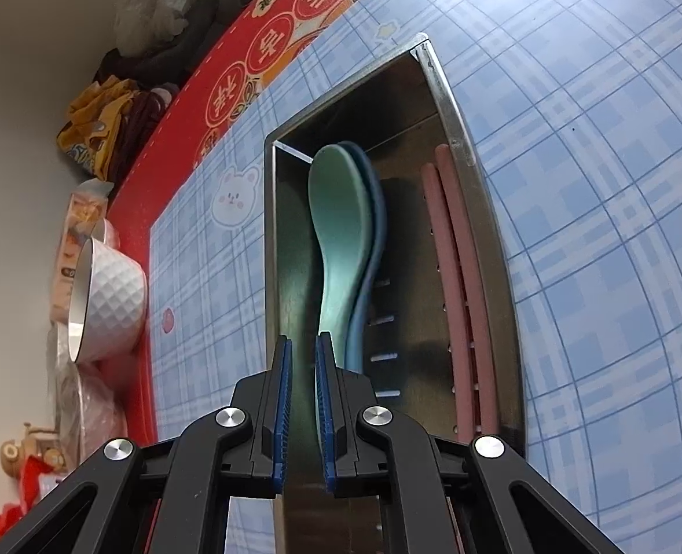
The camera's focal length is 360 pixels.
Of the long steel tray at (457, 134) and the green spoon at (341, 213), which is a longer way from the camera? the green spoon
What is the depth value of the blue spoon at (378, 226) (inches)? 5.6 inches
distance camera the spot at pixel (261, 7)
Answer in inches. 12.4 inches
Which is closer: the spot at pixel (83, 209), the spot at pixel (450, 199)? the spot at pixel (450, 199)
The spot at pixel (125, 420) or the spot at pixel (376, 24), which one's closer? the spot at pixel (376, 24)
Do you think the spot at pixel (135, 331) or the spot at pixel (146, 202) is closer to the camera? the spot at pixel (135, 331)
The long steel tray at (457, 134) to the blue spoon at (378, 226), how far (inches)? 2.1 inches
